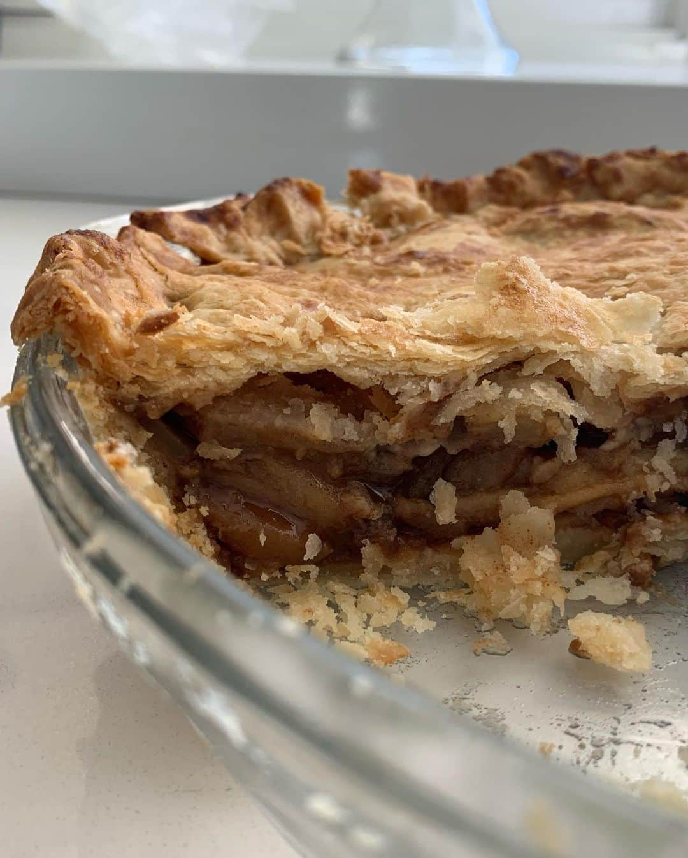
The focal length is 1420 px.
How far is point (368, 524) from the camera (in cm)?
29.6
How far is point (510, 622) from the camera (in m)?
0.278
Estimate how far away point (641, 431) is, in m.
0.300
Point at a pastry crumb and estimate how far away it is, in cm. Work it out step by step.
Position in the image: (611, 641)
Opposite edges: (569, 620), (651, 659)
Apparent size = √((651 - 569)² + (659 - 620)²) = 91 px
Physical size ≈ 1.7 cm
Depth = focal length · physical size / apparent size = 1420 · 1.7 / 91 = 26.5 cm
